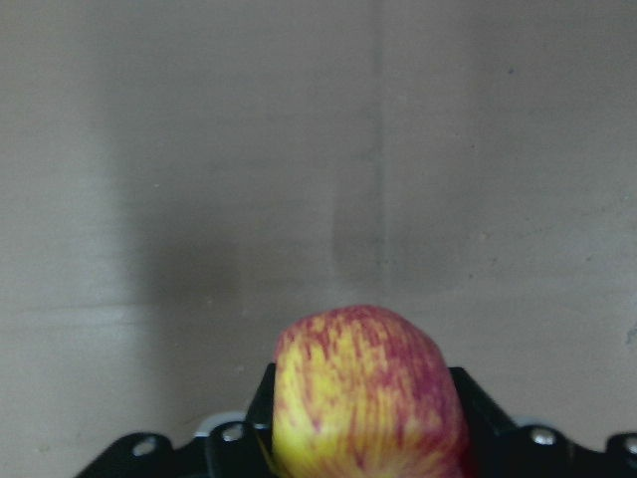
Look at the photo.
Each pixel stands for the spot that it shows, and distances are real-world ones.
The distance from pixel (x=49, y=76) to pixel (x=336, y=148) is 128 millimetres.
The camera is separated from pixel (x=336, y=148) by 208 millimetres.
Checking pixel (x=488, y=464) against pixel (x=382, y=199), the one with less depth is pixel (x=488, y=464).
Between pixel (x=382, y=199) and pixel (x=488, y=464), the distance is 128 millimetres.
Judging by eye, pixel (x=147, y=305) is 217 millimetres from the camera.
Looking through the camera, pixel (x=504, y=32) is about 204 millimetres away.
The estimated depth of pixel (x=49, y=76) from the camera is 198 millimetres.
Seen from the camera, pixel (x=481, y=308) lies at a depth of 225 millimetres.
